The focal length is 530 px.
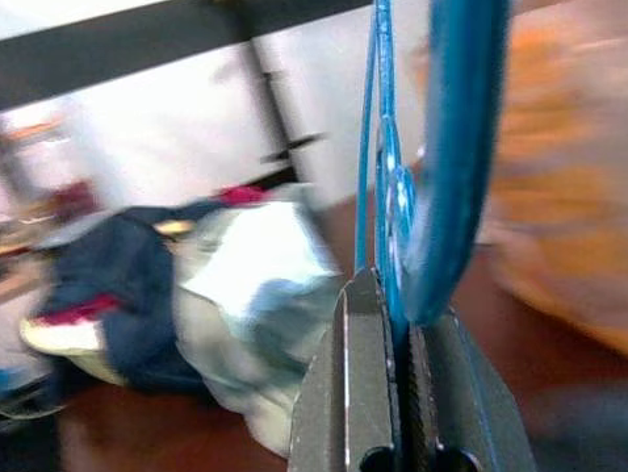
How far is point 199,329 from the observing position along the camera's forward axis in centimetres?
39.4

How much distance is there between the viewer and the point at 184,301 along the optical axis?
1.317ft

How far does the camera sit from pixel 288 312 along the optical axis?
0.413 metres

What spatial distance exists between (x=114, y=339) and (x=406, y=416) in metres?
0.385

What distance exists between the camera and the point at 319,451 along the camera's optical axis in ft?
0.224

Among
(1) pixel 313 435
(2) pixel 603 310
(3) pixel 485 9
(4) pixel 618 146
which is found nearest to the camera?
(3) pixel 485 9

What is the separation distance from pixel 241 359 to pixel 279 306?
0.047 metres

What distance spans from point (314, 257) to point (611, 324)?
224mm

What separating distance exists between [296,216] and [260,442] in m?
0.183

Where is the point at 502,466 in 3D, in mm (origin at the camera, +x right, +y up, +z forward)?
(23, -28, 65)

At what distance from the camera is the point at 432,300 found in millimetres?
62

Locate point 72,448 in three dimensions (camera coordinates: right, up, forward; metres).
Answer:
(-0.197, -0.174, 0.453)

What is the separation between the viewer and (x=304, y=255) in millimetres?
429

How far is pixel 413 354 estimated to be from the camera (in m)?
0.078

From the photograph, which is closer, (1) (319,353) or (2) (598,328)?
(1) (319,353)

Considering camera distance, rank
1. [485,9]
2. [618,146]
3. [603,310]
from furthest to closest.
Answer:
[603,310], [618,146], [485,9]

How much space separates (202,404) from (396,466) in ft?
1.308

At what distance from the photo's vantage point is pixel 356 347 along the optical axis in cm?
7.9

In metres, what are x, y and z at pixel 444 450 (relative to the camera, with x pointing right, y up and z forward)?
(0.016, -0.026, 0.065)

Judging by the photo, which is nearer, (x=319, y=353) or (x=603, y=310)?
(x=319, y=353)

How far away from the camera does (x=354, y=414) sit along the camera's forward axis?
0.070 metres

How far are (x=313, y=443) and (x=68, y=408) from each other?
0.516 meters
